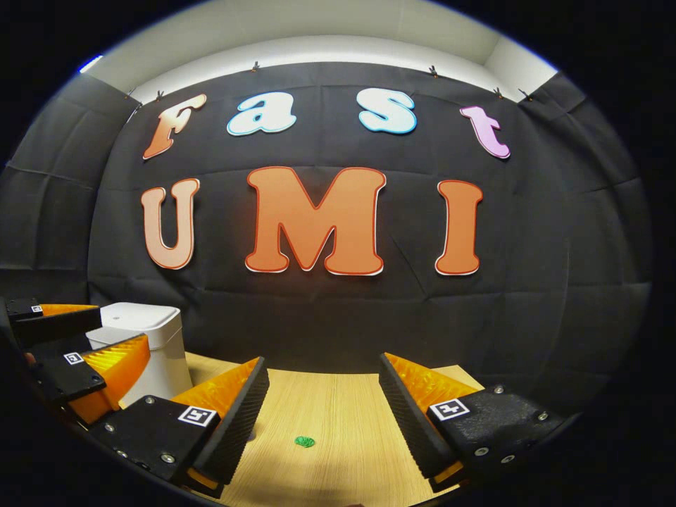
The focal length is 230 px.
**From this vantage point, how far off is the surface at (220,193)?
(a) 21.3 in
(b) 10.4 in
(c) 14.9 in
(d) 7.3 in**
(a)

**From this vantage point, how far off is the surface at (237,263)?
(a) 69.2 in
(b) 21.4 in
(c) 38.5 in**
(b)

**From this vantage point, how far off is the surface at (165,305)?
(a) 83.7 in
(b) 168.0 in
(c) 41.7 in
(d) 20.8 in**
(d)

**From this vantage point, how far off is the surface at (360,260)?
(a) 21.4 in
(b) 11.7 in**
(a)

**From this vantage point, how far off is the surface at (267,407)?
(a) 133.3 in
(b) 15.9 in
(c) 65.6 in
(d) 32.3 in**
(b)

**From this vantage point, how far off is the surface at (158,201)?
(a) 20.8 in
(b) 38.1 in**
(a)

